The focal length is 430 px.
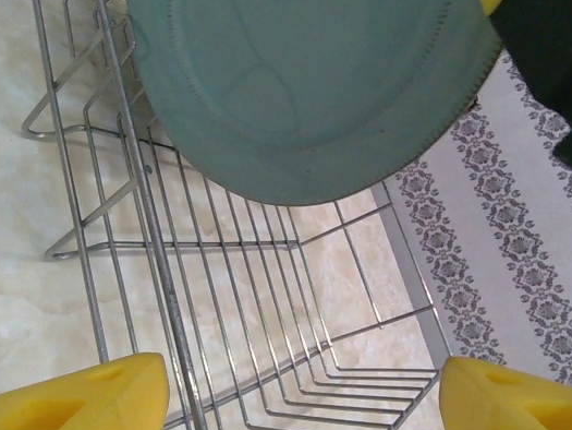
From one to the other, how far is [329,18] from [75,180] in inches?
7.61

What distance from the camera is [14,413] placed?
2.70 inches

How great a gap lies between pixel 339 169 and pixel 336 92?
0.134 feet

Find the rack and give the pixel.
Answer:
(287,314)

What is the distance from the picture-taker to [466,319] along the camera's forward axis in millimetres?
779

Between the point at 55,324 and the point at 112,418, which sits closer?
the point at 112,418

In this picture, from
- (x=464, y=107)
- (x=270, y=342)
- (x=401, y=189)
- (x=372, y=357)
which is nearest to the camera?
(x=464, y=107)

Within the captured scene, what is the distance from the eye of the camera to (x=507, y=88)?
777mm

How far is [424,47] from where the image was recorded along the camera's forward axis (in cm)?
18.5

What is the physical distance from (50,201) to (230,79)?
0.440 ft

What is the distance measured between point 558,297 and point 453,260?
0.595ft

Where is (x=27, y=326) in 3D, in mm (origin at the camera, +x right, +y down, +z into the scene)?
(-136, 59, 228)

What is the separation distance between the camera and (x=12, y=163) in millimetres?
257

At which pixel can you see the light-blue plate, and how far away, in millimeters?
(308,63), 228 millimeters

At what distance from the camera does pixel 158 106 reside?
0.278 m

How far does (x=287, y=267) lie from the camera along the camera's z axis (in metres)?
0.467

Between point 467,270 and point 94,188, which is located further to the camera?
point 467,270

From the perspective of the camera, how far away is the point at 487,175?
2.571 feet

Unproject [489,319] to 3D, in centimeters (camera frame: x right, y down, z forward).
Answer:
(37.0, 18.9, 75.9)
